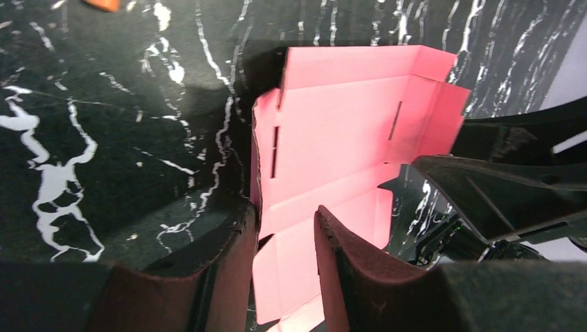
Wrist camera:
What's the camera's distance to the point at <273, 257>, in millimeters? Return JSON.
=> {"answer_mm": 218}
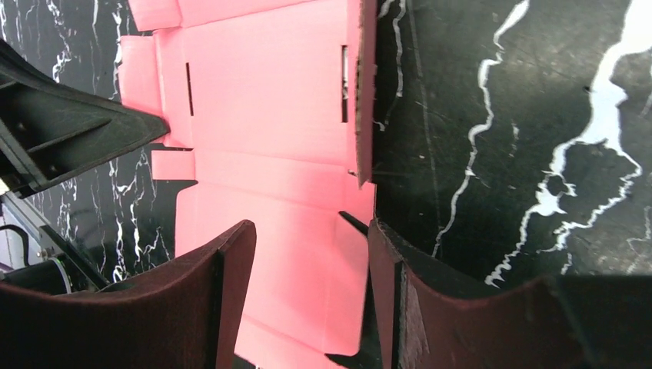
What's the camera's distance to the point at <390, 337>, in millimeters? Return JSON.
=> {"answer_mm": 96}
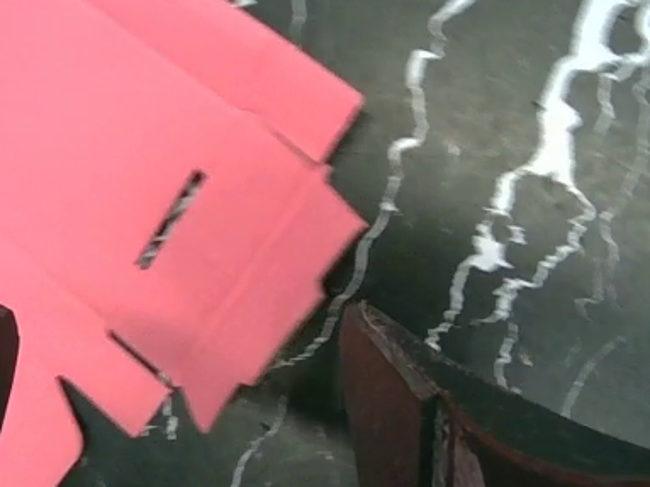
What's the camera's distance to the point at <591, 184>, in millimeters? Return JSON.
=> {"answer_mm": 201}
